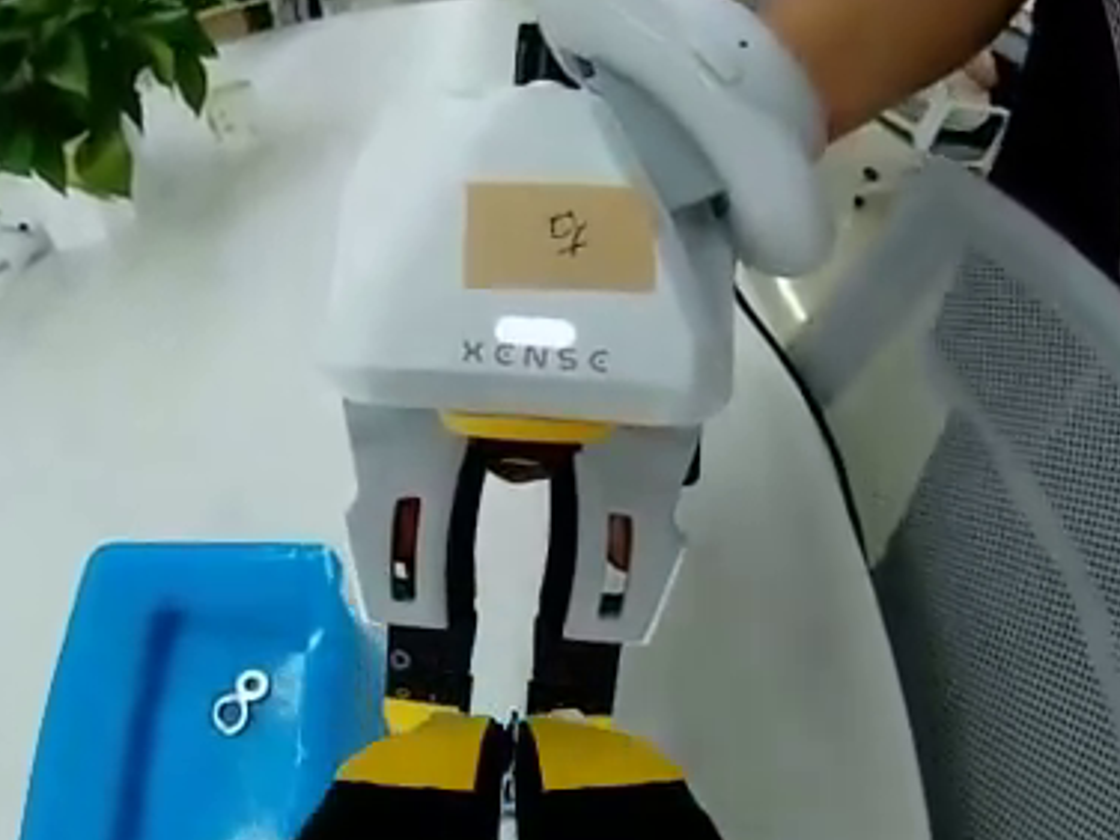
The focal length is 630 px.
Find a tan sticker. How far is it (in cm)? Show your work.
Location: (534, 236)
Edge pixels: (466, 236), (653, 236)
Apparent size = 653 − 466 = 187 px
Physical size ≈ 2.5 cm
Depth = focal length × physical size ÷ apparent size = 630 × 2.5 ÷ 187 = 8.4 cm
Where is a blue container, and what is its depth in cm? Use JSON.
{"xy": [150, 802], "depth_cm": 20.1}
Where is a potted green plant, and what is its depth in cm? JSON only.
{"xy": [58, 52], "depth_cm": 34.1}
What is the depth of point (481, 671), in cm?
24.7
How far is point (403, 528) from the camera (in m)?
0.15
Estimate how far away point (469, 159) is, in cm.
8.4
